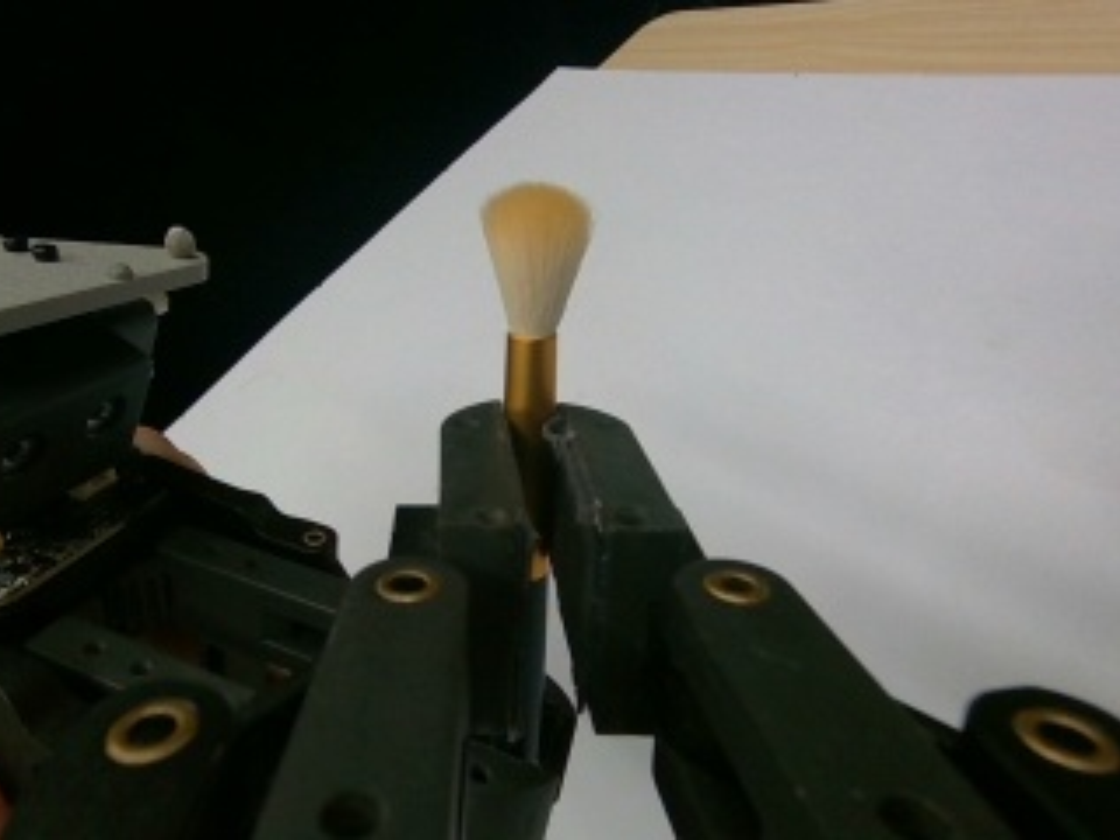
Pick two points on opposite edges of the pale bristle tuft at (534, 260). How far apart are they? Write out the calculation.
Physical size ≈ 1.2 cm
Opposite edges: (495, 260), (579, 260)
Size in the image = 579 - 495 = 84 px
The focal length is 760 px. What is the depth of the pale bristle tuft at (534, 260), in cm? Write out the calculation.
Depth = focal length · physical size / size in the image = 760 · 1.2 / 84 = 10.9 cm
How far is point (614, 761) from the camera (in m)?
0.226
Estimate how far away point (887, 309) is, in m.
0.286
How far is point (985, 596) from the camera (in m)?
0.206
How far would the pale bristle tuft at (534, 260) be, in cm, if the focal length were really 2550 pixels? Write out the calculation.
Depth = focal length · physical size / size in the image = 2550 · 1.2 / 84 = 36.4 cm
